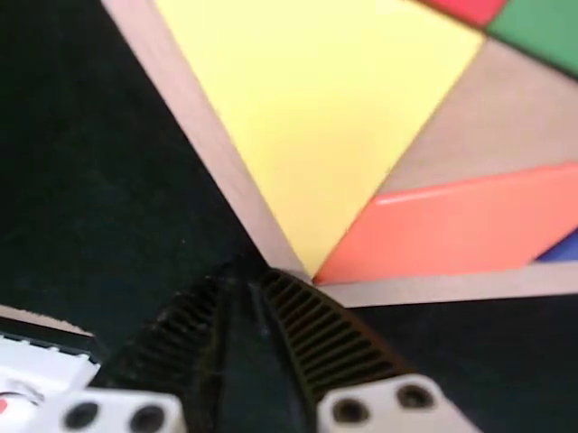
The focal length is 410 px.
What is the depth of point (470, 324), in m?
0.12
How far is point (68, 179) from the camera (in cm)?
11.7
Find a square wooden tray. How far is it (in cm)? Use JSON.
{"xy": [190, 117], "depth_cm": 9.3}
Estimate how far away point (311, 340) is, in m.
0.09
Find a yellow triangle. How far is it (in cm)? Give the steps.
Position in the image: (307, 99)
Edge pixels: (232, 138), (448, 18)
Size in pixels = √((448 − 232)² + (138 − 18)²) = 247 px
Actual size ≈ 4.9 cm
Distance = focal length × actual size / size in pixels = 410 × 4.9 / 247 = 8.1 cm
